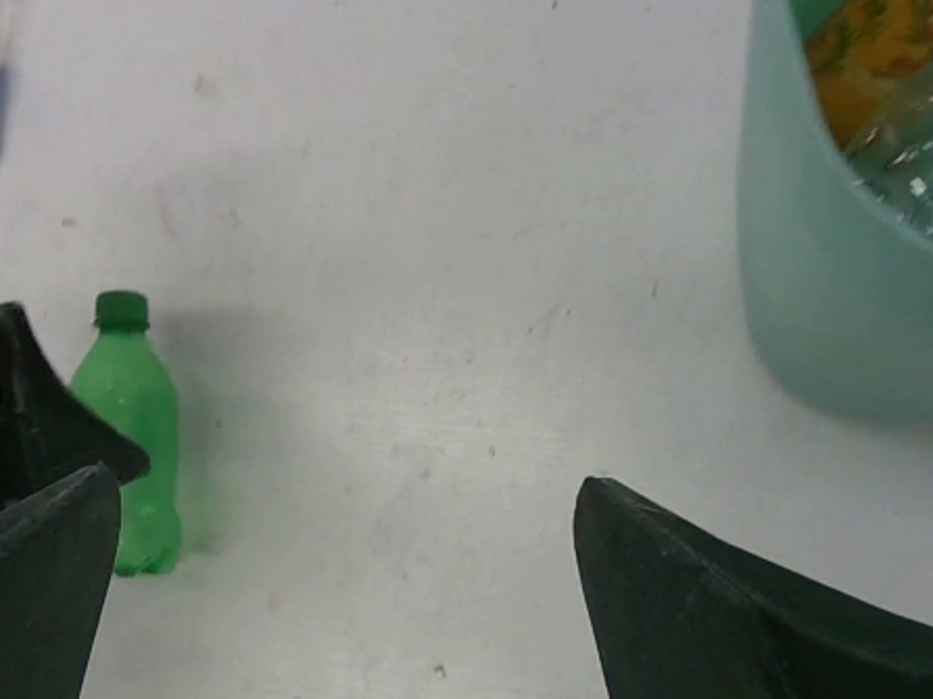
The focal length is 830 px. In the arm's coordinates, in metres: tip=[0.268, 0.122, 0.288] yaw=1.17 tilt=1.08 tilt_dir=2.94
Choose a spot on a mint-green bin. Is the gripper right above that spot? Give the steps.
Mint-green bin: pixel (875, 322)
Going straight down, the gripper lands at: (548, 516)
Gap right in the picture ≈ 0.111 m
Gap up in the picture ≈ 0.047 m
Picture right, in the arm's axes = (cos(yaw), sin(yaw)) = (cos(1.17), sin(1.17)) = (0.390, 0.921)
Picture up, in the arm's axes = (-sin(yaw), cos(yaw)) = (-0.921, 0.390)
Move = gap right · picture right + gap up · picture up = 0.111 · (0.390, 0.921) + 0.047 · (-0.921, 0.390) = (0.000, 0.121) m
New position = tip + move = (0.268, 0.122) + (0.000, 0.121) = (0.268, 0.243) m
Length of the move = √(0.000² + 0.121²) = 0.121 m
Lined up (within 0.02 m)? 0.121 ≥ 0.02, so no
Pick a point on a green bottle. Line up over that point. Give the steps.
Green bottle: pixel (124, 384)
Going straight down, the gripper lands at: (548, 516)
Gap right in the picture ≈ -0.216 m
Gap up in the picture ≈ 0.069 m
Picture right, in the arm's axes = (cos(yaw), sin(yaw)) = (cos(1.17), sin(1.17)) = (0.390, 0.921)
Picture up, in the arm's axes = (-sin(yaw), cos(yaw)) = (-0.921, 0.390)
Move = gap right · picture right + gap up · picture up = -0.216 · (0.390, 0.921) + 0.069 · (-0.921, 0.390) = (-0.148, -0.172) m
New position = tip + move = (0.268, 0.122) + (-0.148, -0.172) = (0.120, -0.050) m
Length of the move = √((-0.148)² + (-0.172)²) = 0.227 m
Lined up before the move (within 0.02 m)? 0.227 ≥ 0.02, so no
